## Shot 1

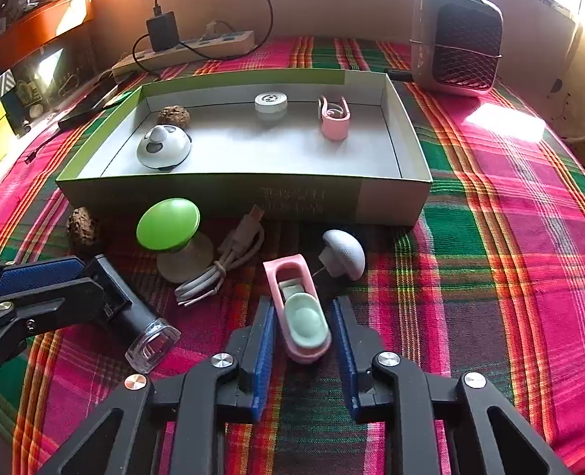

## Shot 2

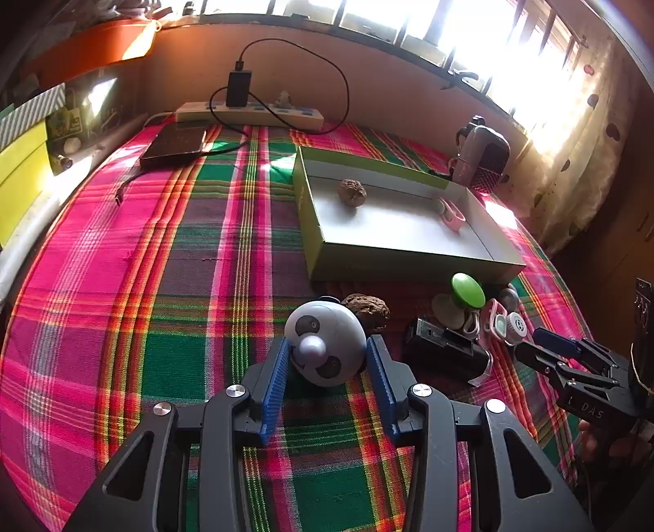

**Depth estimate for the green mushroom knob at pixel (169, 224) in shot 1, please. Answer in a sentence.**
The green mushroom knob at pixel (169, 224) in shot 1 sits 5.0 inches from the camera.

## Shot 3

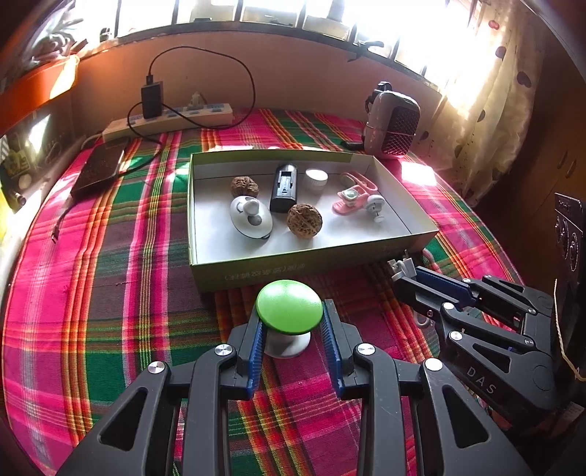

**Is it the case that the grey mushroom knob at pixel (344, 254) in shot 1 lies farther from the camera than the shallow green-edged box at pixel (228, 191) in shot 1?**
no

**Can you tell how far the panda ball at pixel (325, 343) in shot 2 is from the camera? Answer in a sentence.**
The panda ball at pixel (325, 343) in shot 2 appears at a camera distance of 4.7 inches.

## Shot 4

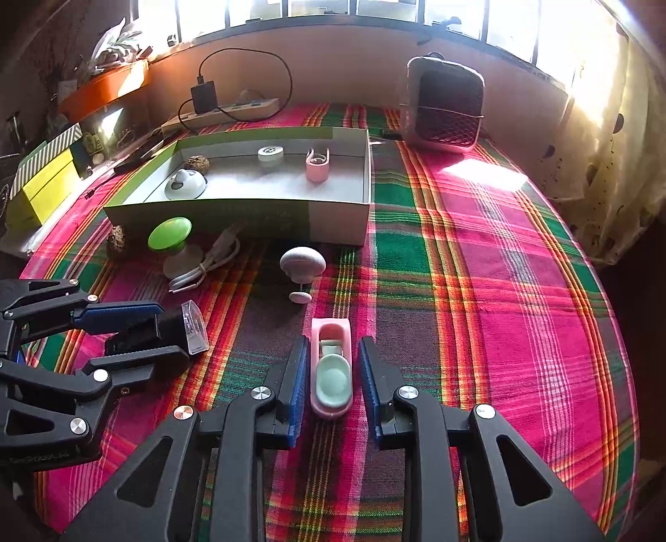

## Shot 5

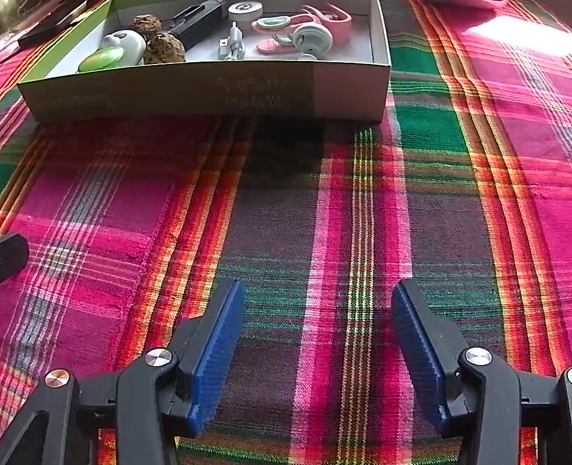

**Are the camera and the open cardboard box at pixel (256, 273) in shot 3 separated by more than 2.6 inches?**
yes

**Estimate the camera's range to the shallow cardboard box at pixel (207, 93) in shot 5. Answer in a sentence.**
The depth at the shallow cardboard box at pixel (207, 93) in shot 5 is 7.0 inches.

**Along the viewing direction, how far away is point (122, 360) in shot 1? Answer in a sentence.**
Point (122, 360) in shot 1 has a depth from the camera of 4.6 inches.

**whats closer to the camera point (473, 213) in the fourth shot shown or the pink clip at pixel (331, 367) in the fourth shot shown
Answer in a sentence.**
Comparing point (473, 213) in the fourth shot shown and the pink clip at pixel (331, 367) in the fourth shot shown, the smaller distance from the camera belongs to the pink clip at pixel (331, 367) in the fourth shot shown.

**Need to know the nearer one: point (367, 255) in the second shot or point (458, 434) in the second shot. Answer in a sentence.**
Of point (367, 255) in the second shot and point (458, 434) in the second shot, the lower depth value goes to point (458, 434) in the second shot.

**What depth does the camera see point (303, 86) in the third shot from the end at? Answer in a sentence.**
The range from the camera to point (303, 86) in the third shot from the end is 17.5 inches.

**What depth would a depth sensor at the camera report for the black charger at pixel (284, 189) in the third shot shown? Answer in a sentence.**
From where the picture was taken, the black charger at pixel (284, 189) in the third shot shown is about 8.5 inches away.

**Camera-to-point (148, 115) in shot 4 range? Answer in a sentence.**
Measured from the camera, point (148, 115) in shot 4 is 17.5 inches away.

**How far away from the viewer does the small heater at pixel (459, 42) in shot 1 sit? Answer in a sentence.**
Measured from the camera, the small heater at pixel (459, 42) in shot 1 is 8.4 inches away.

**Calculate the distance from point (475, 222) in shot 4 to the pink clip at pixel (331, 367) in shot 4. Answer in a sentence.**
Going straight from point (475, 222) in shot 4 to the pink clip at pixel (331, 367) in shot 4 covers 7.2 inches.

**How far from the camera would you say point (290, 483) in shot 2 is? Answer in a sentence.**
The photo places point (290, 483) in shot 2 at a depth of 3.5 inches.

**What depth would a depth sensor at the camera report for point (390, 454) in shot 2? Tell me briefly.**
The depth at point (390, 454) in shot 2 is 4.3 inches.

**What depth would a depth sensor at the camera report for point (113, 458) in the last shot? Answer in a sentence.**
The depth of point (113, 458) in the last shot is 3.8 inches.

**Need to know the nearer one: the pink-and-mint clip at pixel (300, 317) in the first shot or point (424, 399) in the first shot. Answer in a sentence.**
Out of the pink-and-mint clip at pixel (300, 317) in the first shot and point (424, 399) in the first shot, closest to the camera is point (424, 399) in the first shot.

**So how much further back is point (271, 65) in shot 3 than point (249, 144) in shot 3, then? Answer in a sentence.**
The difference in camera distance, point (271, 65) in shot 3 minus point (249, 144) in shot 3, is 2.8 inches.

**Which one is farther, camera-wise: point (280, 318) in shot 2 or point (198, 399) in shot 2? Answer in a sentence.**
When point (280, 318) in shot 2 and point (198, 399) in shot 2 are compared by camera distance, the farther is point (280, 318) in shot 2.

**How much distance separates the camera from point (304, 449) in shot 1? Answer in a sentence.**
Measured from the camera, point (304, 449) in shot 1 is 3.6 inches away.

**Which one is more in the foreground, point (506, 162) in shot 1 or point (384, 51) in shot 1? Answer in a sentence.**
Of point (506, 162) in shot 1 and point (384, 51) in shot 1, nearest the camera position is point (506, 162) in shot 1.

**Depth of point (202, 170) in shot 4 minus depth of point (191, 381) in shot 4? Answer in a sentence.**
With point (191, 381) in shot 4 set to zero depth, point (202, 170) in shot 4 sits at 4.7 inches.

